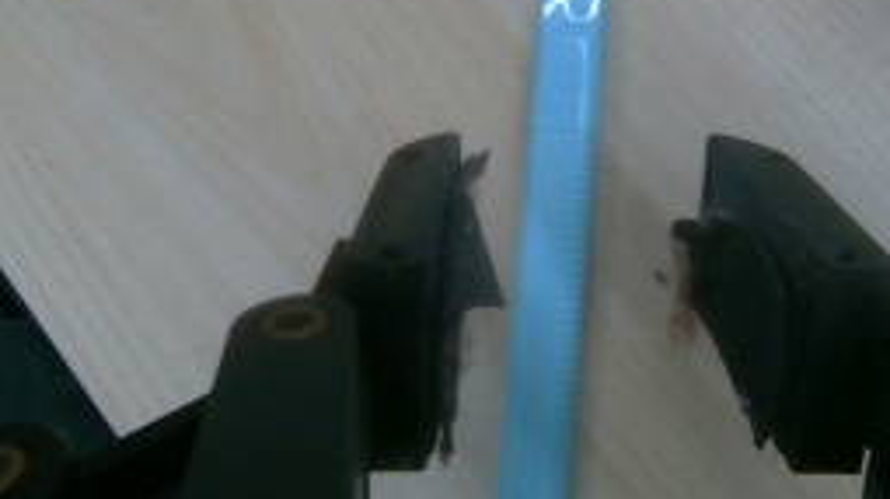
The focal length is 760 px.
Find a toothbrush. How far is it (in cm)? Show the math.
Position in the image: (535, 455)
Edge pixels: (527, 140), (596, 146)
Size in pixels = sqrt((596 - 527)^2 + (146 - 140)^2) = 69 px
Real size: about 1.3 cm
Distance = focal length * real size / size in pixels = 760 * 1.3 / 69 = 14.3 cm
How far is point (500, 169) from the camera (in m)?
0.144
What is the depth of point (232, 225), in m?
0.150
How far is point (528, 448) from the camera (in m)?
0.135
